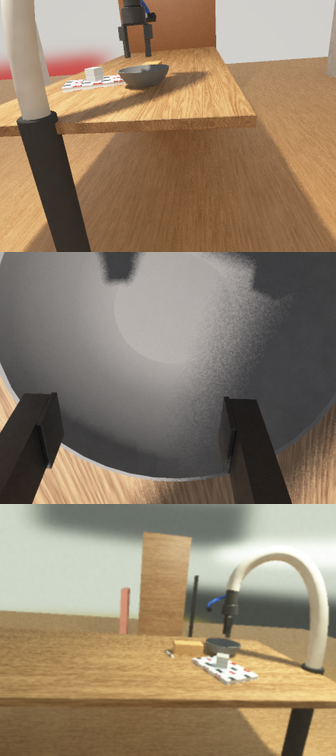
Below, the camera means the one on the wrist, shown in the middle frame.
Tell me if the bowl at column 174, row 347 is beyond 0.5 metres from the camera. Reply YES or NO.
NO

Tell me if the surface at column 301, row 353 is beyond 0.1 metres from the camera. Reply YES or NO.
YES

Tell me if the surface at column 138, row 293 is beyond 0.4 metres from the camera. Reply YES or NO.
NO

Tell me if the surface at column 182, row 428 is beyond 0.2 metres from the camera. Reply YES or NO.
YES

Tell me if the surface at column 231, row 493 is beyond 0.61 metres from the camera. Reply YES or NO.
NO

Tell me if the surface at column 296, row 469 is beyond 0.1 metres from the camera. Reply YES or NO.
YES

